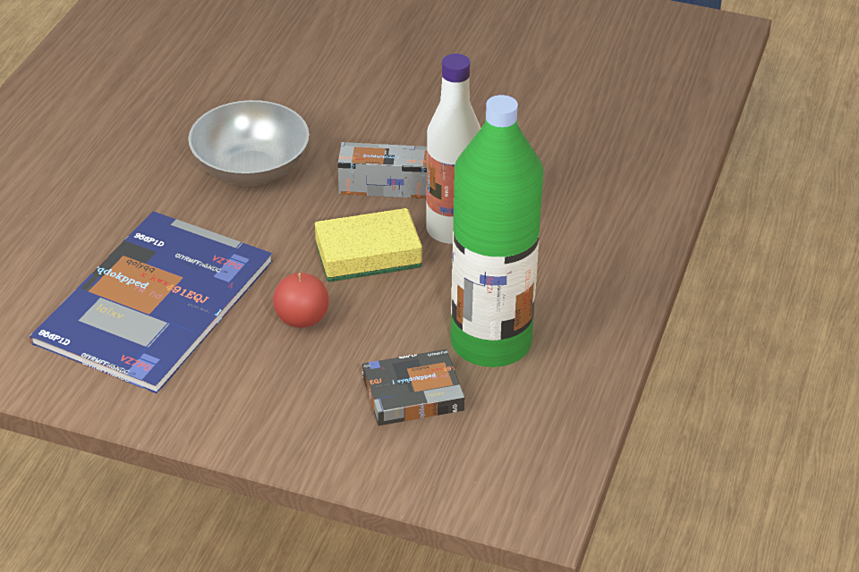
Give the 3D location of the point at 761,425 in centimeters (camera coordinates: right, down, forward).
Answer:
(54.9, 23.2, 287.2)

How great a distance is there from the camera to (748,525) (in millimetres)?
2714

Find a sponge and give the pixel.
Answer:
[368,245]

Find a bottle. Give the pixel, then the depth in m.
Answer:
(496, 240), 1.717 m

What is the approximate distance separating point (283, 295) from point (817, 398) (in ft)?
4.453

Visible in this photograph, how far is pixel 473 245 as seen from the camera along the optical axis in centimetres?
173.0

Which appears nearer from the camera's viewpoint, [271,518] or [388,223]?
[388,223]

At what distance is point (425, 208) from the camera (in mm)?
2029

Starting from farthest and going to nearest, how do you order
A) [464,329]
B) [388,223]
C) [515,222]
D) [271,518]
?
1. [271,518]
2. [388,223]
3. [464,329]
4. [515,222]

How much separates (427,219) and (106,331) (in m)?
0.388

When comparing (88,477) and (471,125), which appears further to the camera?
(88,477)

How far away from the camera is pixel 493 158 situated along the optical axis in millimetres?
1670

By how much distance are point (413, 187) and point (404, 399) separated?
35.0cm

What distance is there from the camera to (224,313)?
6.197 ft

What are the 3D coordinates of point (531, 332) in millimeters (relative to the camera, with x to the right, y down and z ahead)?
(109, 50, 1846)

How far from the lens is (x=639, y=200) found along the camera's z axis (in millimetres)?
2043

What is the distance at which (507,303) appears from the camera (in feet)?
5.826

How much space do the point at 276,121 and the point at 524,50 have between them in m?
0.369

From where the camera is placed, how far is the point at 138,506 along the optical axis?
107.51 inches
